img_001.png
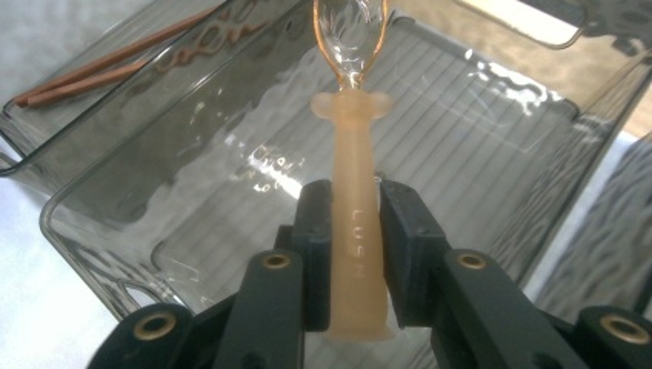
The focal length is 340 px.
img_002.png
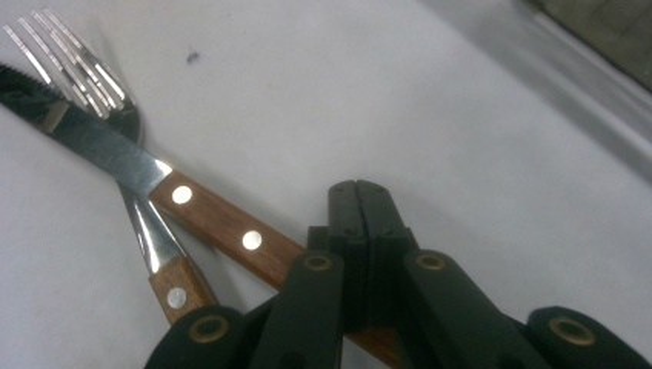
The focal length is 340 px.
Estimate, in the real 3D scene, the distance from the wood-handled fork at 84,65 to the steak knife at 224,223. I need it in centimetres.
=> 10.4 centimetres
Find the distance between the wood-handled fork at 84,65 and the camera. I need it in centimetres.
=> 13.5 centimetres
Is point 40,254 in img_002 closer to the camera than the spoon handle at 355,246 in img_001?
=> no
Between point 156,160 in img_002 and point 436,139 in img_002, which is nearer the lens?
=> point 156,160 in img_002
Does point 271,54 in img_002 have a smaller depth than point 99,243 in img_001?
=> yes
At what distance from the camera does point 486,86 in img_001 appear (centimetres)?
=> 23.5 centimetres
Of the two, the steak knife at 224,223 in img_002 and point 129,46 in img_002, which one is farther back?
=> point 129,46 in img_002
